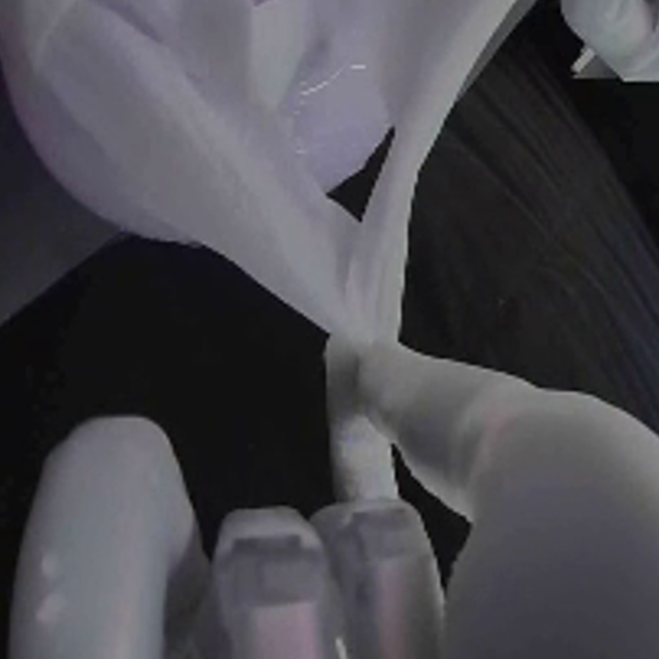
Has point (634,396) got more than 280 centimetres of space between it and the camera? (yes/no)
no
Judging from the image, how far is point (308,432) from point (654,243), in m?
approximately 2.441 metres
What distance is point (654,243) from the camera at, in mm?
approximately 2147 millimetres
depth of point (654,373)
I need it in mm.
approximately 1435 millimetres
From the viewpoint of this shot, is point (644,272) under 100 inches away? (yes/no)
yes
